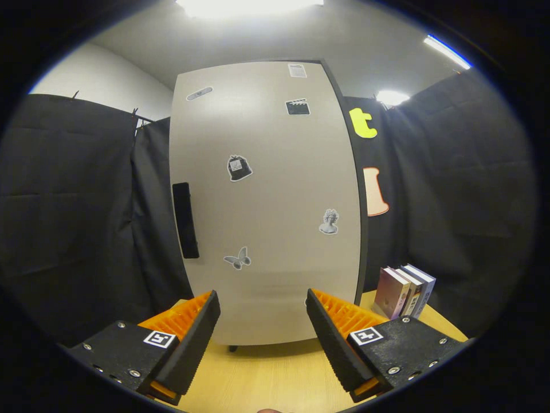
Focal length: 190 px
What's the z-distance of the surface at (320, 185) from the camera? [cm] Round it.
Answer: 31 centimetres
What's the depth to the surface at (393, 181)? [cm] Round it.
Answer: 98 centimetres
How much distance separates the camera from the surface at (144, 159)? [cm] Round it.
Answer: 91 centimetres
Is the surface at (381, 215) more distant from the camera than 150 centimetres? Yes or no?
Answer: No
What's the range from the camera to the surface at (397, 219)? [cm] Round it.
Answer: 95 centimetres
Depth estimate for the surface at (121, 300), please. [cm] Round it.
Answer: 59 centimetres
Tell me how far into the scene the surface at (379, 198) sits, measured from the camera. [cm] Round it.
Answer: 96 centimetres
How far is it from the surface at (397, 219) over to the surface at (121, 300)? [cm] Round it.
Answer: 162 centimetres
